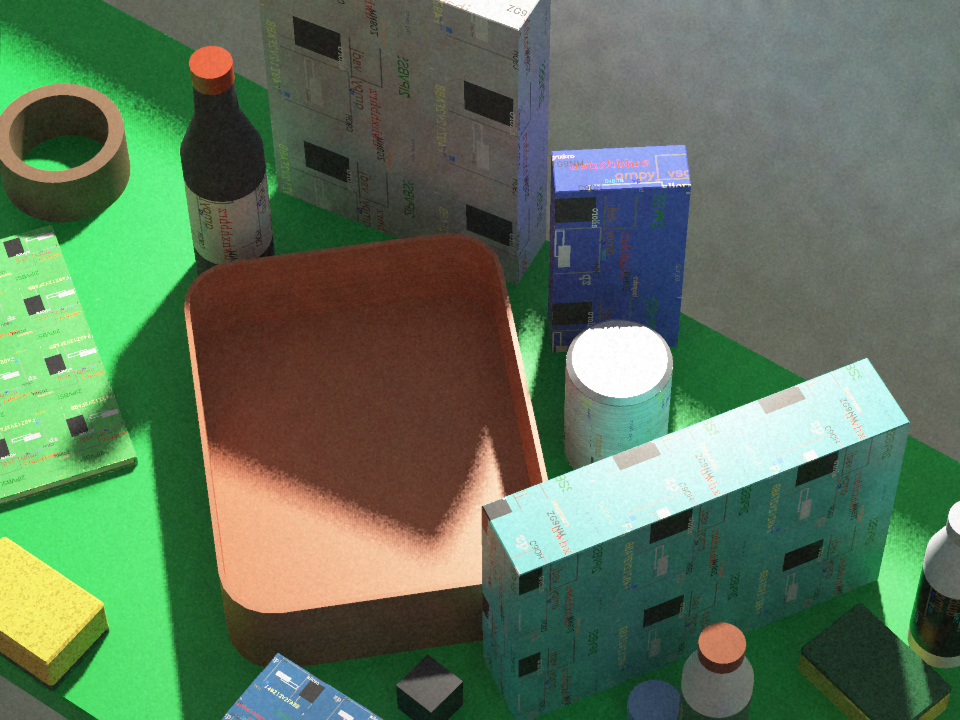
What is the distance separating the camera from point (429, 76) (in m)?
1.980

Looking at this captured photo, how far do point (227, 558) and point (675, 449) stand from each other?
361 mm

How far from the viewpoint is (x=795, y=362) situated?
2439 millimetres

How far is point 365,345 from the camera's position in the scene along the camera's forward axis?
6.857 feet

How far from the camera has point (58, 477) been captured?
2.015 m

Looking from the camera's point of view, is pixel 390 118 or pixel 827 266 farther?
pixel 827 266

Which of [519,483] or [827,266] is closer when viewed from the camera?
[519,483]

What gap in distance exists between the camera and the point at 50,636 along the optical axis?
6.253 feet

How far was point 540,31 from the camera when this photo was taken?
1941 millimetres

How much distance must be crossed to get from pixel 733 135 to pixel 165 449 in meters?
0.545

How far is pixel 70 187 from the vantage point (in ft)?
6.996

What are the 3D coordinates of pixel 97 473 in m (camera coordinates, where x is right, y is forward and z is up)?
(-0.275, 2.028, -0.082)

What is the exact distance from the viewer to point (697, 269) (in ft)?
7.972

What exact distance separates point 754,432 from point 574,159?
25.9cm

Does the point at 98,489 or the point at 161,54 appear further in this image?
the point at 161,54

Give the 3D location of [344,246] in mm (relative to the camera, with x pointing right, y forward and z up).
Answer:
(-99, 2054, 83)

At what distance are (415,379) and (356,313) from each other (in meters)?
0.076
